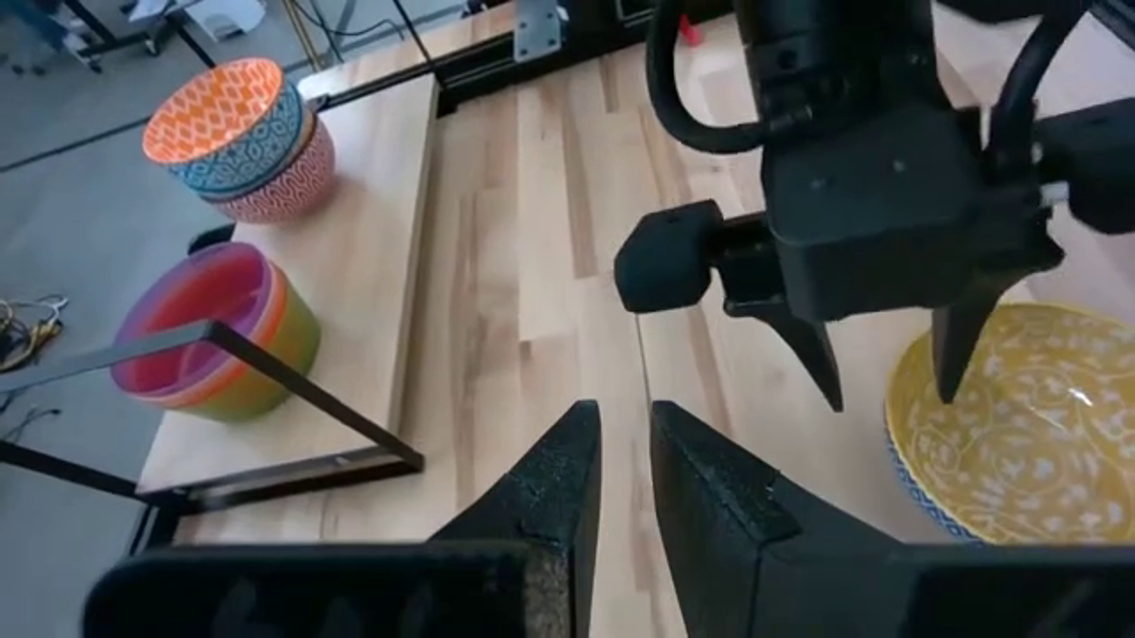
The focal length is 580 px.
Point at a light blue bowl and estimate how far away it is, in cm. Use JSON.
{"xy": [226, 174], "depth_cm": 42.4}
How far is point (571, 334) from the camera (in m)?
0.405
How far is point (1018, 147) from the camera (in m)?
0.152
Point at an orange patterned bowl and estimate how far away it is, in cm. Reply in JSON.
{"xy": [226, 124], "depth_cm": 44.6}
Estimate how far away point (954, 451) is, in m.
0.285
